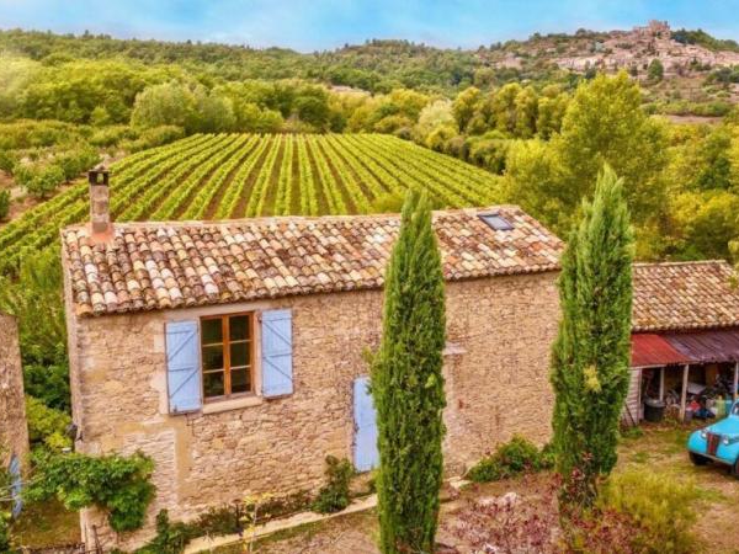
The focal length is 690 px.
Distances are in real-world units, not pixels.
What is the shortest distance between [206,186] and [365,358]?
3938cm

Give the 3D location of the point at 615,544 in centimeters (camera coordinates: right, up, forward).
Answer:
(235, -256, 667)

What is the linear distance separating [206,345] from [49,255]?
11327 mm

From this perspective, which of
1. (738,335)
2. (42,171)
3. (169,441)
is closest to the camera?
(169,441)

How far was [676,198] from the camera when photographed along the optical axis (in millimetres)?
32798

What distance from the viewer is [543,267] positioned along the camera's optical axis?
41.5ft

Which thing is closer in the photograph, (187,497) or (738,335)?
(187,497)

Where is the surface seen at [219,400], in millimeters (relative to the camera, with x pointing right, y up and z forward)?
(-2319, -1917, 10714)

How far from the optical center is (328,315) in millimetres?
11202

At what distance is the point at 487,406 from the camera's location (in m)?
12.8

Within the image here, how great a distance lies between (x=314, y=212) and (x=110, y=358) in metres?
35.2

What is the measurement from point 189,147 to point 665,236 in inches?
1783

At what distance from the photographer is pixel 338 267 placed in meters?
11.4

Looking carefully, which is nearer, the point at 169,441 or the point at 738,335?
the point at 169,441

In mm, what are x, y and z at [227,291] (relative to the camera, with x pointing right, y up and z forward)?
(-2123, -211, 10319)

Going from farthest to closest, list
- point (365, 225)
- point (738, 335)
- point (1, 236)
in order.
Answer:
1. point (1, 236)
2. point (738, 335)
3. point (365, 225)

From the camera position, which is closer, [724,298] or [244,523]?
[244,523]

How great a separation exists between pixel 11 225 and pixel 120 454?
33.7 m

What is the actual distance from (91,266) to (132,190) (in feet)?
119

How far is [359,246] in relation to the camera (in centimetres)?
1217

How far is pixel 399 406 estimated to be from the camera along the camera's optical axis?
9.20 metres

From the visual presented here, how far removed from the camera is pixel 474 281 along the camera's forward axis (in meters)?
12.2

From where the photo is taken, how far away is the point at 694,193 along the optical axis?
34008 mm
